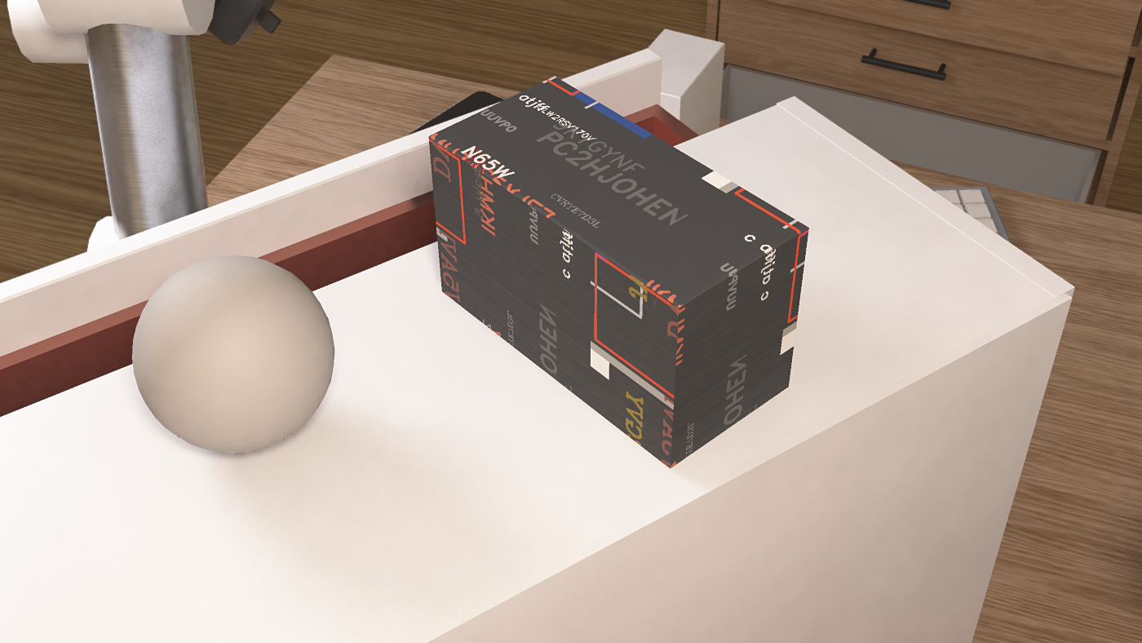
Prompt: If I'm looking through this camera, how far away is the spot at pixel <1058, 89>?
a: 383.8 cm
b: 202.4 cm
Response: b: 202.4 cm

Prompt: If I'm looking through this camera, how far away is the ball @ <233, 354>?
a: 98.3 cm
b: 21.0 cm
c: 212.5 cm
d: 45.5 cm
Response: d: 45.5 cm

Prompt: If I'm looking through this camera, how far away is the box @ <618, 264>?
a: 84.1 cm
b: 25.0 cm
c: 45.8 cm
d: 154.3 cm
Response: c: 45.8 cm

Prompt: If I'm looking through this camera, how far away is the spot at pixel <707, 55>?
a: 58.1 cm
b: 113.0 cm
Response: b: 113.0 cm

